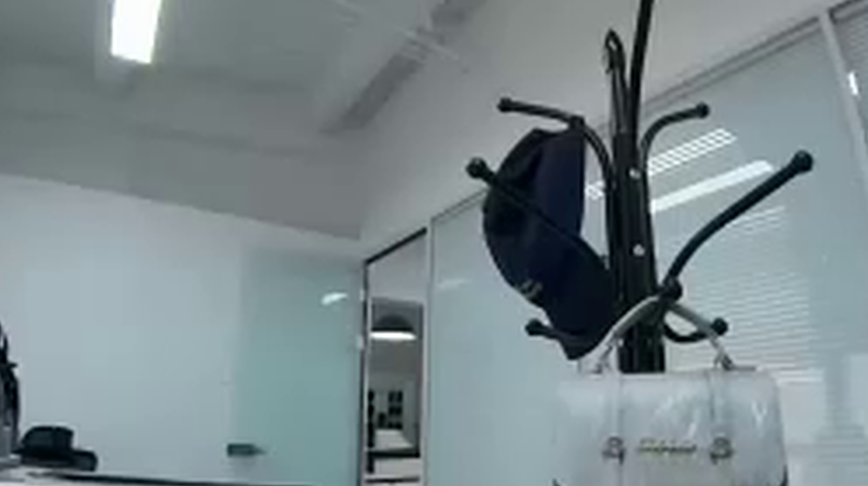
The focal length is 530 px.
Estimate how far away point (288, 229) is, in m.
3.428
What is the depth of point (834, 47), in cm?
126.6
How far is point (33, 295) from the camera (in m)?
2.441
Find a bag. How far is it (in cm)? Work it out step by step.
Location: (670, 484)
Edge pixels: (554, 451), (782, 451)
Size in pixels = 782 - 554 = 228 px
True size: about 18.5 cm
Distance from the camera = focal length * true size / size in pixels = 530 * 18.5 / 228 = 43.0 cm
